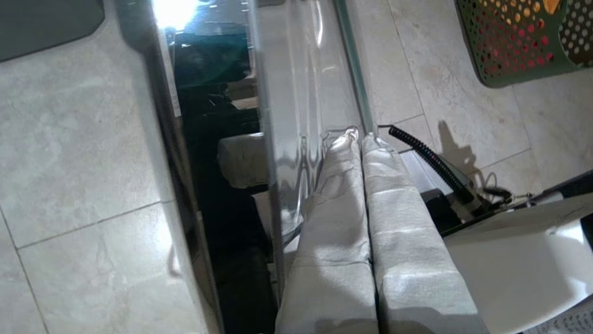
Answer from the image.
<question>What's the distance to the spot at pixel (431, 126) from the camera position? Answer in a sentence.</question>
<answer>The spot at pixel (431, 126) sits 42.9 in from the camera.</answer>
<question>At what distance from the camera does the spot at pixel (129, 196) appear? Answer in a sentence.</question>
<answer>The range from the camera to the spot at pixel (129, 196) is 35.3 in.</answer>
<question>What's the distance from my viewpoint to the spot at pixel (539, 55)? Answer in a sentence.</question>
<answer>The spot at pixel (539, 55) is at a depth of 34.9 in.</answer>
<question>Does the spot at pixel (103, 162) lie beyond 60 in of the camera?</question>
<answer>No.</answer>
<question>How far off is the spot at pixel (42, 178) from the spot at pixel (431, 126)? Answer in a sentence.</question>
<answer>The real-world distance between the spot at pixel (431, 126) and the spot at pixel (42, 178) is approximately 37.6 in.</answer>
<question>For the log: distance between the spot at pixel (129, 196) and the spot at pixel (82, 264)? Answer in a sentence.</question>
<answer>In the real scene, the spot at pixel (129, 196) and the spot at pixel (82, 264) are separated by 6.8 in, point to point.</answer>
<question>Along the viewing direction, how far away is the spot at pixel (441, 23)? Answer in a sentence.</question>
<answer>In this image, the depth of the spot at pixel (441, 23) is roughly 44.1 in.</answer>
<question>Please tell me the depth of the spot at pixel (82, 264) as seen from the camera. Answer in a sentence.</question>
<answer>In camera coordinates, the spot at pixel (82, 264) has a depth of 34.3 in.</answer>
